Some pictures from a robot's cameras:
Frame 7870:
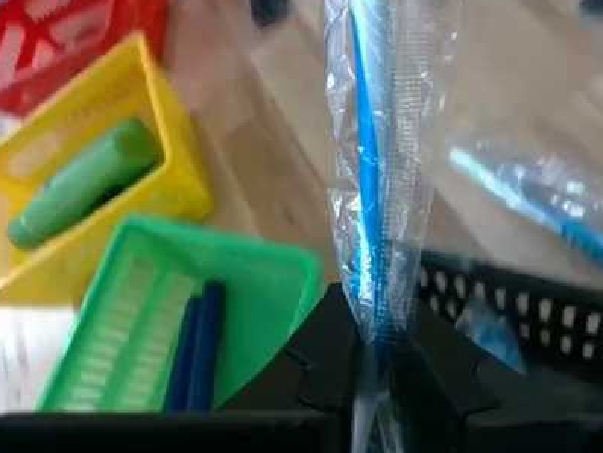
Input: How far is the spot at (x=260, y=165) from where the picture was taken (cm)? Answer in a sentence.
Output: The camera is 34.8 cm from the spot at (x=260, y=165).
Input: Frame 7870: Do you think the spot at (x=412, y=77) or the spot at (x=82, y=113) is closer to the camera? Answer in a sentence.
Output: The spot at (x=412, y=77) is in front.
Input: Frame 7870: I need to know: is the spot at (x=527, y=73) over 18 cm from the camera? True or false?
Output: true
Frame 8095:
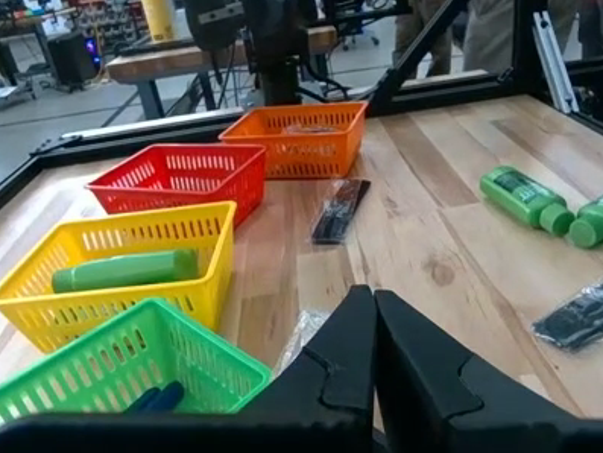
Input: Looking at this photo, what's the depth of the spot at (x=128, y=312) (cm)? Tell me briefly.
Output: 32.9 cm, roughly.
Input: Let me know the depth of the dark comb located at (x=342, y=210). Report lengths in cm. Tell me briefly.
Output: Looks like 55.6 cm.
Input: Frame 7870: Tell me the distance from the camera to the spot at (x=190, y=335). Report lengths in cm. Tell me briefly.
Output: About 28.4 cm.
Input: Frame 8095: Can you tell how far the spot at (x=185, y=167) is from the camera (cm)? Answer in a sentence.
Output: The spot at (x=185, y=167) sits about 66.3 cm away.
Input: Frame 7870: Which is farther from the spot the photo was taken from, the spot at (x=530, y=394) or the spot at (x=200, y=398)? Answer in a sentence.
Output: The more distant is the spot at (x=200, y=398).
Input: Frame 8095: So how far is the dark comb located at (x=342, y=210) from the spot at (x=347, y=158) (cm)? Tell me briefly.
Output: Best guess: 10.6 cm.
